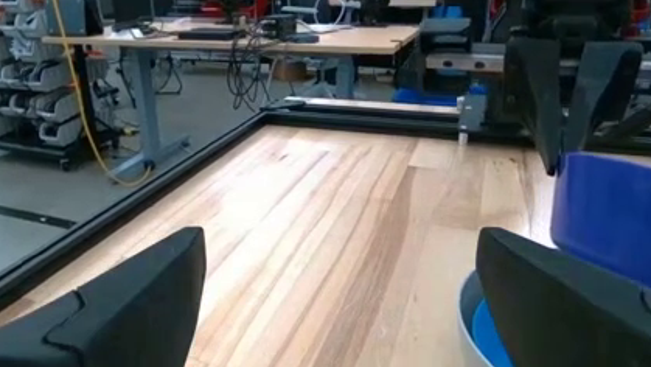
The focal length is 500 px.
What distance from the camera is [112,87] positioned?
3.358m

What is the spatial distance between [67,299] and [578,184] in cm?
23.4

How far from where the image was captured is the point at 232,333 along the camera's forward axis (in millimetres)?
363

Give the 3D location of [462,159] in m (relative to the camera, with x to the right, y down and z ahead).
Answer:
(0.180, -0.033, 0.678)

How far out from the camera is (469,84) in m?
0.356

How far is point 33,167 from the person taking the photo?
9.849 feet

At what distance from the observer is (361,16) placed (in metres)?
2.894

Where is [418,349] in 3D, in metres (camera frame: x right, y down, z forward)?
(0.063, 0.113, 0.350)

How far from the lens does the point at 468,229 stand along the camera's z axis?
19.99 inches

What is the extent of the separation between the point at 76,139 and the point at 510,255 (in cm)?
327.3

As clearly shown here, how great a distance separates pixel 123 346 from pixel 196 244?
0.033 m

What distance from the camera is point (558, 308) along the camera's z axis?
0.269 feet

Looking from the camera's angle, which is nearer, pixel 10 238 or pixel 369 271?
pixel 369 271

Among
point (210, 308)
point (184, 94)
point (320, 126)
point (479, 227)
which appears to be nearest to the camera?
point (210, 308)

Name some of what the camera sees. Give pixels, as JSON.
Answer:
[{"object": "light blue bowl", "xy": [490, 344]}]

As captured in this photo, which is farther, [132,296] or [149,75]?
[149,75]

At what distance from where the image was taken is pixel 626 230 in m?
0.222

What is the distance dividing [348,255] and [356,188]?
0.149m
